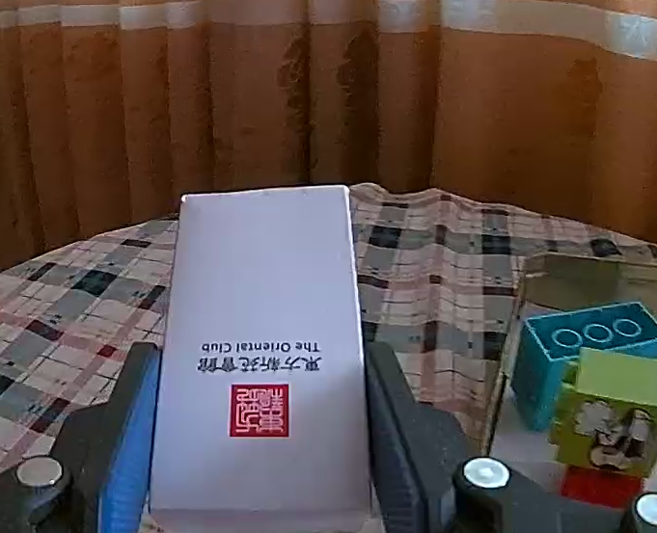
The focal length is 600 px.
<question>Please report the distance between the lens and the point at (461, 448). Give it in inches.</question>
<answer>~3.5 in</answer>
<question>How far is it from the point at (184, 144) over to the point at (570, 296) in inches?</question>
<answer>~22.7 in</answer>
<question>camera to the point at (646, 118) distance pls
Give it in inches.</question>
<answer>~17.2 in</answer>
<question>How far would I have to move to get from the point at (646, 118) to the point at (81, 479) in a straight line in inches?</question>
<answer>~19.5 in</answer>
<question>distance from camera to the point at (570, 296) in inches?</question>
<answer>~11.8 in</answer>
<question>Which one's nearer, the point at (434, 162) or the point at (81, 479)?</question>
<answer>the point at (81, 479)</answer>
